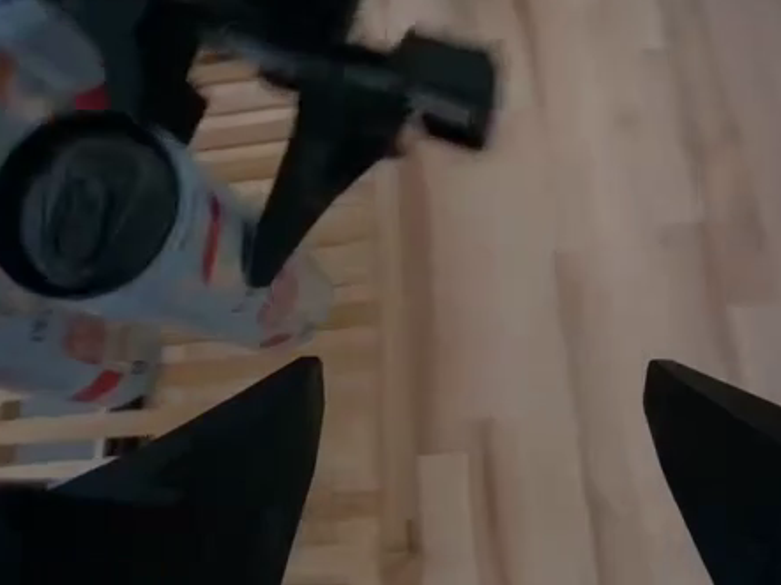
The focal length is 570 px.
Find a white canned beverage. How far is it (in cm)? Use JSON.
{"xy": [119, 234], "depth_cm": 14.8}
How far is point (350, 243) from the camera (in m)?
0.346
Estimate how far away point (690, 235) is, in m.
0.503
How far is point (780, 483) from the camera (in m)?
0.073
